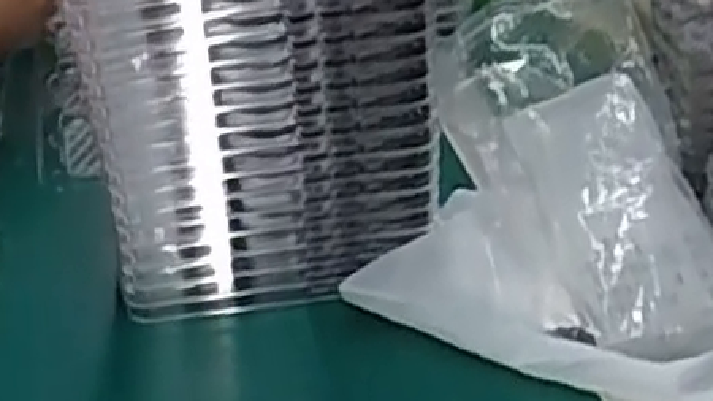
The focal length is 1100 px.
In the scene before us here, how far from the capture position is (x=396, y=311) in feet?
1.802

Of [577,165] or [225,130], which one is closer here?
[225,130]

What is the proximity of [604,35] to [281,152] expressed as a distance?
8.72 inches

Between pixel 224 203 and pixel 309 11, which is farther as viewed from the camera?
pixel 224 203

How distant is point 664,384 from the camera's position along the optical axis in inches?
20.17

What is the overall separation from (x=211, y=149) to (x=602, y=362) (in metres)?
0.205

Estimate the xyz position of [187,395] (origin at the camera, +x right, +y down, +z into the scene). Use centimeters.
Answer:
(-9.1, 10.5, 59.5)

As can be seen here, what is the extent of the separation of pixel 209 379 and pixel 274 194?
0.118 metres

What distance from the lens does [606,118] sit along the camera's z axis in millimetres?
599

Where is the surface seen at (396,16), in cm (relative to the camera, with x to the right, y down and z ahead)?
(1.8, -8.4, 50.4)

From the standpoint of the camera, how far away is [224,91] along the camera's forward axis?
1.691 ft

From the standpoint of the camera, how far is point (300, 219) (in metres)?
0.551

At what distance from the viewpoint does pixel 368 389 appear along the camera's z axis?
588 mm

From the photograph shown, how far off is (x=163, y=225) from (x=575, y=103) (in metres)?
0.237

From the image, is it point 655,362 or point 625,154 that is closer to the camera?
point 655,362

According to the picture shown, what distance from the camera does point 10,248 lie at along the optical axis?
0.643 m

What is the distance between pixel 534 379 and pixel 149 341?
0.652 feet

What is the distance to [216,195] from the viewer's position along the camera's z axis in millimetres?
539

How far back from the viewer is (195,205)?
541 mm

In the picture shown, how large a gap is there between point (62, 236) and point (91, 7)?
0.203 meters

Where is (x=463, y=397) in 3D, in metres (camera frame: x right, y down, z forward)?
(0.052, 0.097, 0.562)
